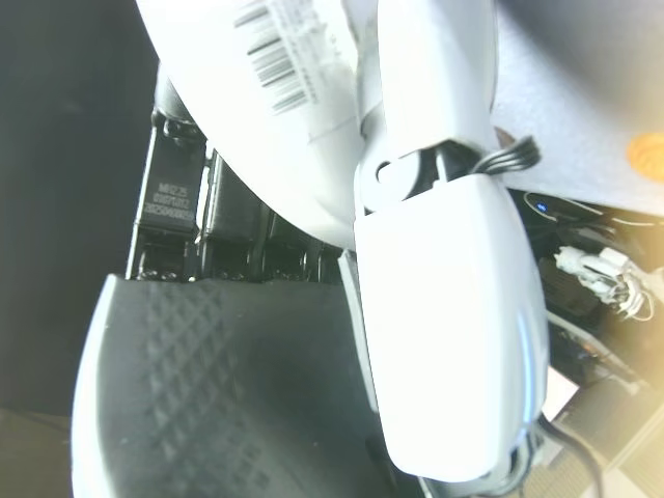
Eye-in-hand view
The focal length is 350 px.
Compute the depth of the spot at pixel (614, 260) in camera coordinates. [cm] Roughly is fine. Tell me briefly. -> Approximately 89 centimeters.
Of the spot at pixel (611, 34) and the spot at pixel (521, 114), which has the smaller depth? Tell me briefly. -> The spot at pixel (611, 34).
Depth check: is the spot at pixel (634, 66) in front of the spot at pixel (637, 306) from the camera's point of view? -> Yes.
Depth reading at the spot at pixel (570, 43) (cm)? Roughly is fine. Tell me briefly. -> About 19 centimeters from the camera.
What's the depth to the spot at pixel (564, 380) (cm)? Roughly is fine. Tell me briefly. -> Roughly 169 centimeters from the viewpoint.
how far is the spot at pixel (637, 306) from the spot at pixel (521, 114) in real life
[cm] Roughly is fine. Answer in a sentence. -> I get 92 centimeters.
